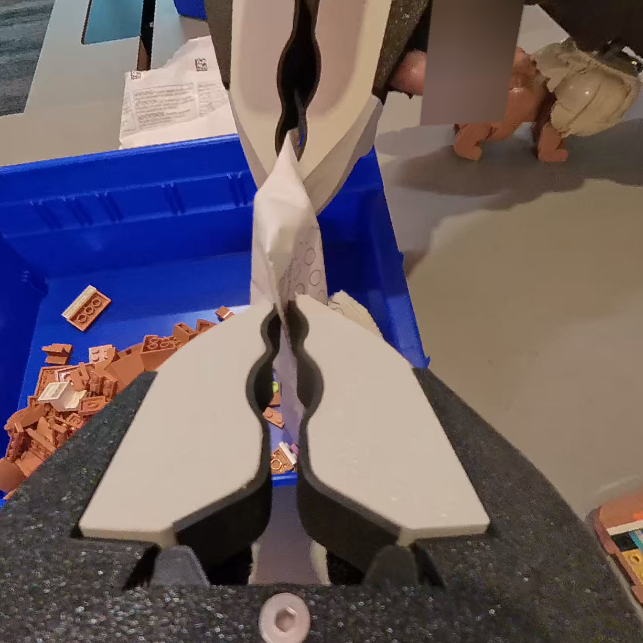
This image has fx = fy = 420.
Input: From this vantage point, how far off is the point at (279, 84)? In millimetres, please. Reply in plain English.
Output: From the lens, the point at (279, 84) is about 165 mm away.
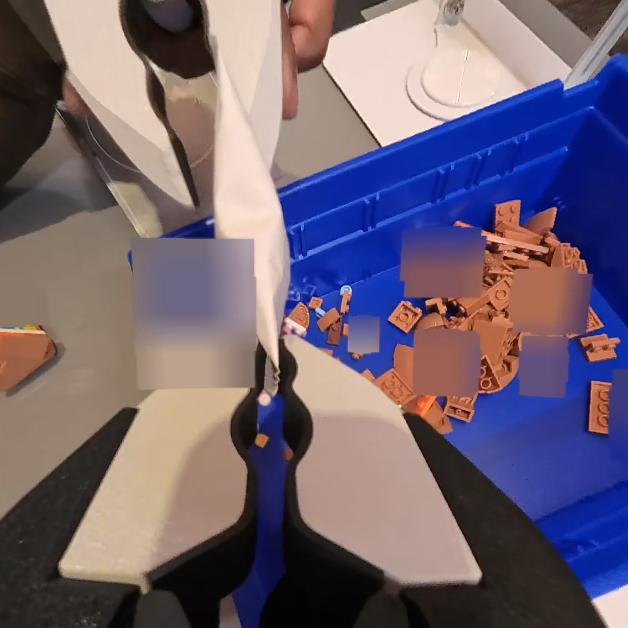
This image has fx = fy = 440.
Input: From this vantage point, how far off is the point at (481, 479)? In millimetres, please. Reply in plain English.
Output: From the lens, the point at (481, 479) is about 81 mm away.
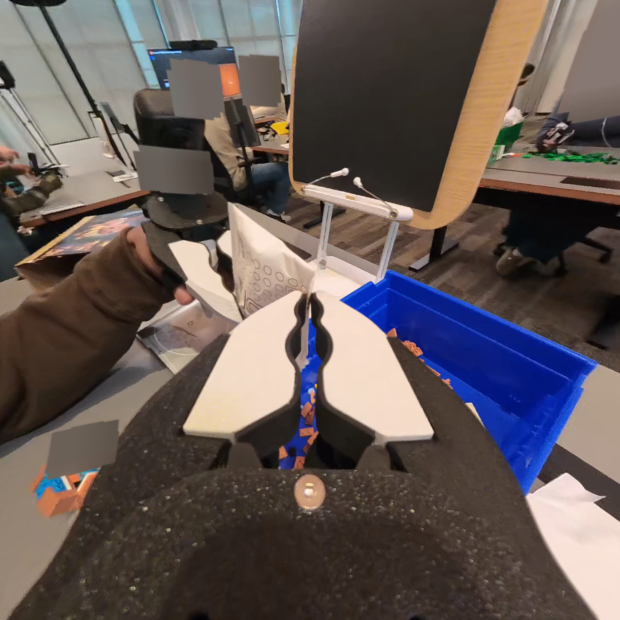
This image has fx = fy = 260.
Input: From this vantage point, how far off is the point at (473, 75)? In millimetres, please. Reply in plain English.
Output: From the lens, the point at (473, 75) is about 252 mm away.
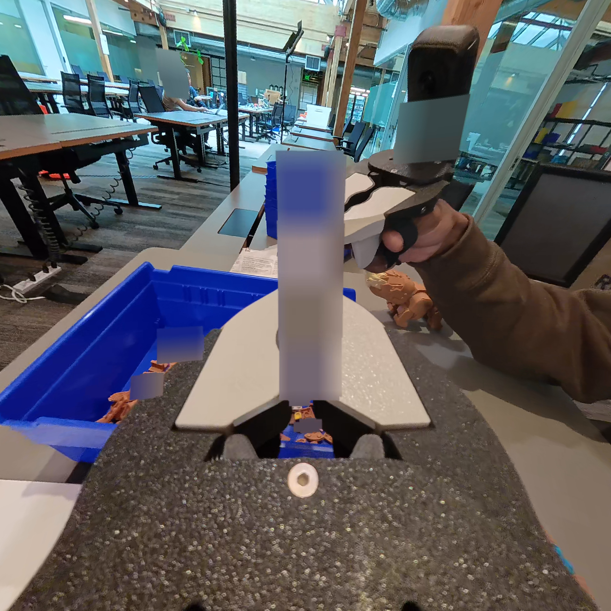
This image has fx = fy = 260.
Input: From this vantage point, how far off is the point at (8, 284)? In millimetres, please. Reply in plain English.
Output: From the lens, the point at (8, 284) is about 1584 mm away.
